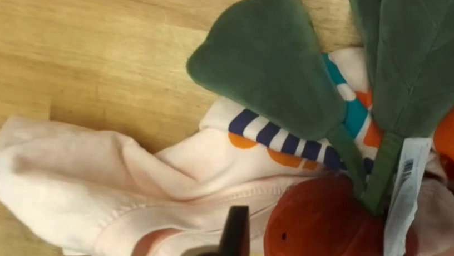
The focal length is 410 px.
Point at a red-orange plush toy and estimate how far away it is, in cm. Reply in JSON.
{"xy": [324, 233], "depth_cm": 18.6}
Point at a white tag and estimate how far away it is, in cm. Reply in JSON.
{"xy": [418, 144], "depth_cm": 16.9}
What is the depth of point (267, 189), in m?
0.222
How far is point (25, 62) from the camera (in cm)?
26.1
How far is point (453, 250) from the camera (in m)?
0.206
